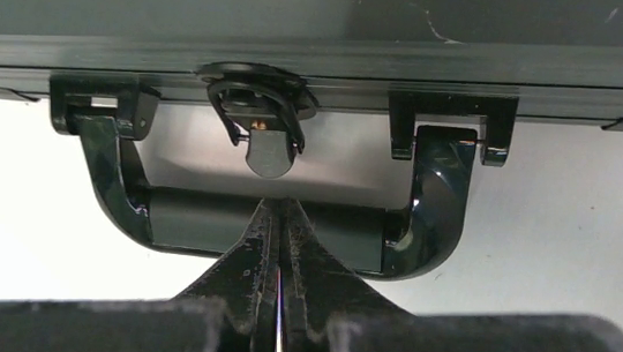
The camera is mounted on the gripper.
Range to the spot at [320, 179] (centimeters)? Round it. 20
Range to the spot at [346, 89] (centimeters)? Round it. 15
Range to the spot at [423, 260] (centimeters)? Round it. 17
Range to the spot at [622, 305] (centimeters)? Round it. 18
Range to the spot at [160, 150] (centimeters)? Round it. 21
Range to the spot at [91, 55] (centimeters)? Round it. 14
